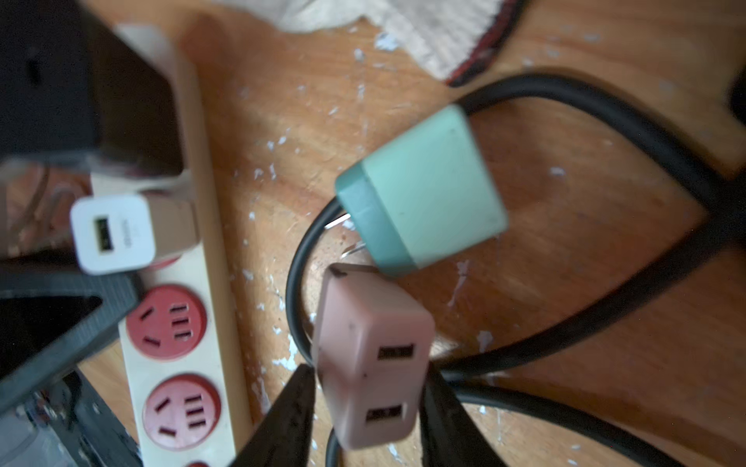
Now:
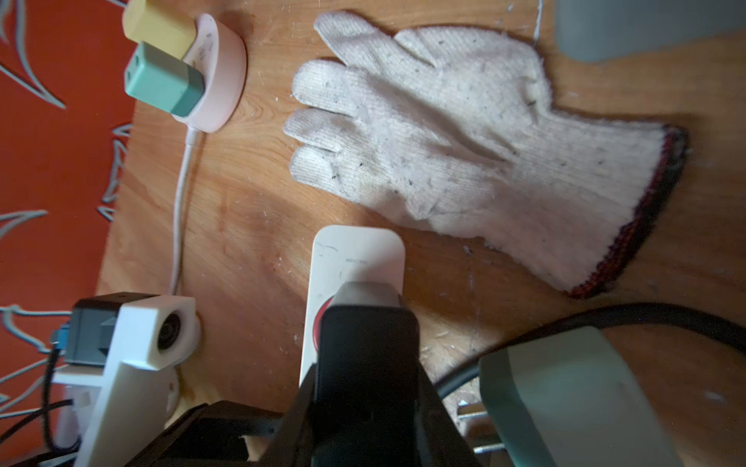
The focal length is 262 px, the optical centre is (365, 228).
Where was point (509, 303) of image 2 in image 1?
[396, 110]
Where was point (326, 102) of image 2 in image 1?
out of view
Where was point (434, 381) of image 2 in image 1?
[321, 207]
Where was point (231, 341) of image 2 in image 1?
hidden
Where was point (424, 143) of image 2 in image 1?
out of view
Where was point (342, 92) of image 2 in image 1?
out of view
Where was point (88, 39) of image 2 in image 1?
out of view
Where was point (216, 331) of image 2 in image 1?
hidden
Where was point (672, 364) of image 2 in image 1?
[529, 148]
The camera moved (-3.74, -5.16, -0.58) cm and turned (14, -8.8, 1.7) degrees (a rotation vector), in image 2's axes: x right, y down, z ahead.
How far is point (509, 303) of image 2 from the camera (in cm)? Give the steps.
In image 1: (396, 110)
Lens distortion: small, but non-square pixels can throw off triangulation
Estimated depth ≈ 12.1 cm
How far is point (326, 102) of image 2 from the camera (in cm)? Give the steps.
In image 1: out of view, so can't triangulate
Estimated depth ≈ 18.2 cm
